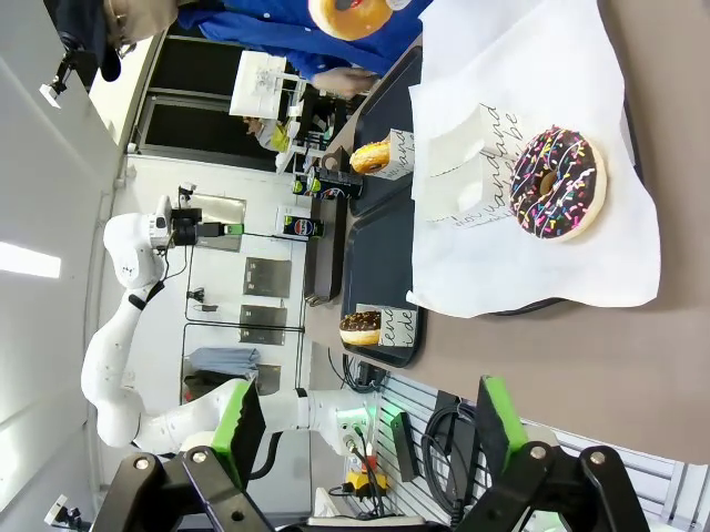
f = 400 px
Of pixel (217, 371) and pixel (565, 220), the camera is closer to pixel (565, 220).
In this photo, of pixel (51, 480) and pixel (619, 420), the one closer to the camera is pixel (619, 420).
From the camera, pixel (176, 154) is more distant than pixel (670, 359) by 369 cm.
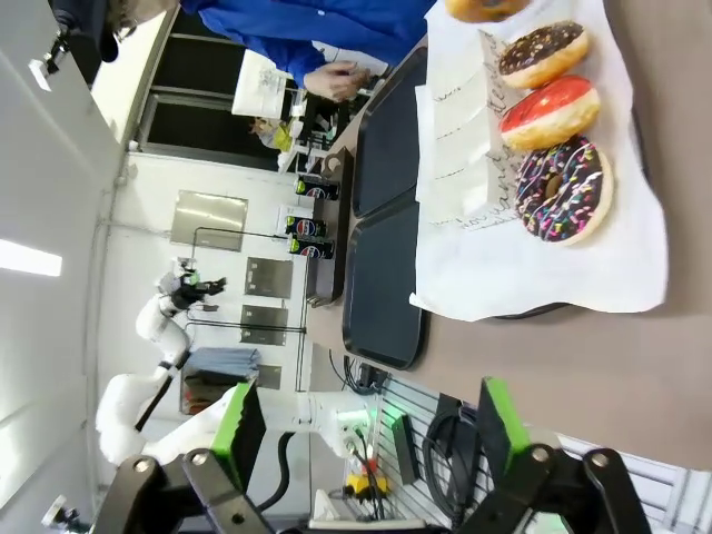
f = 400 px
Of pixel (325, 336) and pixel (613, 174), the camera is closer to pixel (613, 174).
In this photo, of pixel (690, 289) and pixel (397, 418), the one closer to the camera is pixel (690, 289).
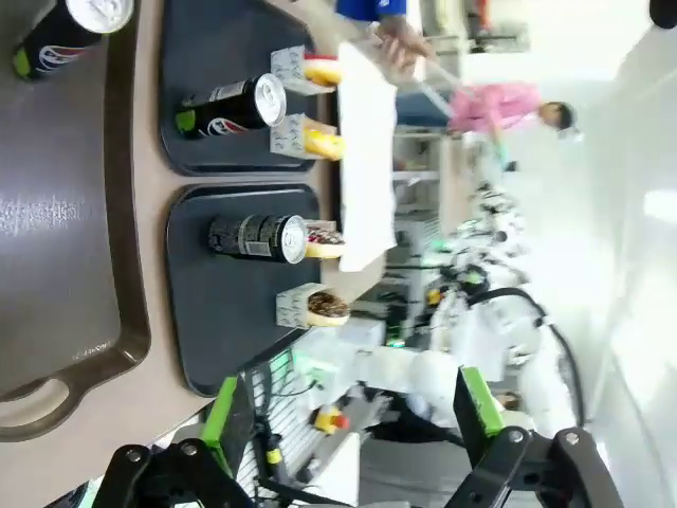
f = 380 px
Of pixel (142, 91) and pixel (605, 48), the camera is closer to pixel (142, 91).
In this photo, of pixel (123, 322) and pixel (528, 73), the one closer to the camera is pixel (123, 322).
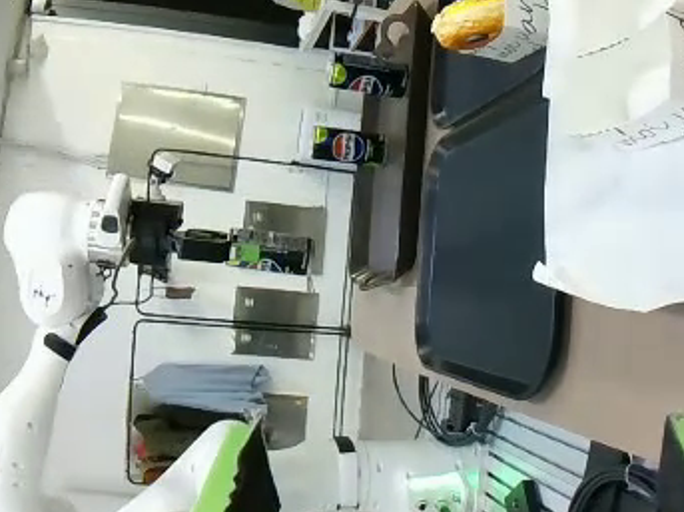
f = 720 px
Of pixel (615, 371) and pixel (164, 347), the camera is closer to pixel (615, 371).
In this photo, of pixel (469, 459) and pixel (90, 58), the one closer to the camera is pixel (469, 459).
